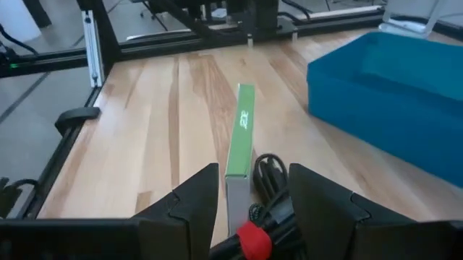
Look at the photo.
Which half of the picture (right or left) would you mask so that the teal bin @ (386,81) disappears? Answer: right
Dragging the teal bin @ (386,81) to the left in the image: away from the centre or toward the centre? Answer: toward the centre
